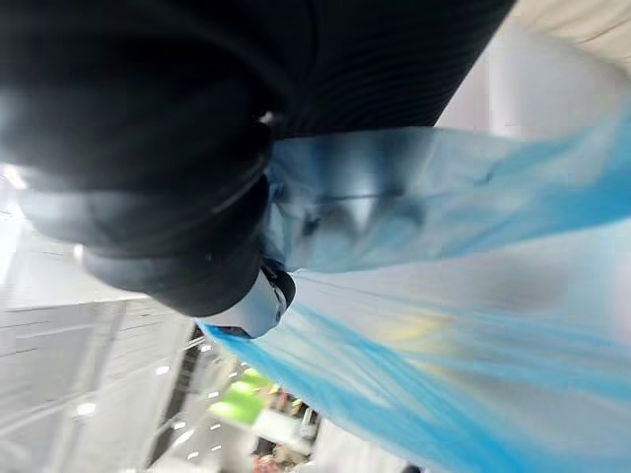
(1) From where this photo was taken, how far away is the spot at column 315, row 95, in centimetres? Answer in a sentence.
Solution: In camera coordinates, the spot at column 315, row 95 has a depth of 5.8 centimetres.
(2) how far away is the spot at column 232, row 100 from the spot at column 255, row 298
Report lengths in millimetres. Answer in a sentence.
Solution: The segment joining the spot at column 255, row 298 and the spot at column 232, row 100 has a length of 67 millimetres.
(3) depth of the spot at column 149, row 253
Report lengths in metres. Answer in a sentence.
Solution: The camera sees the spot at column 149, row 253 at a depth of 0.057 metres.
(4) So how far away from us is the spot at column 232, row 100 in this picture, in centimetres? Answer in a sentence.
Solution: The z-distance from the camera to the spot at column 232, row 100 is 4.7 centimetres.
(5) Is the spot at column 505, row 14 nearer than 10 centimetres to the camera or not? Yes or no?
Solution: yes
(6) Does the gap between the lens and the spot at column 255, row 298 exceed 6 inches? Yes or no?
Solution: no
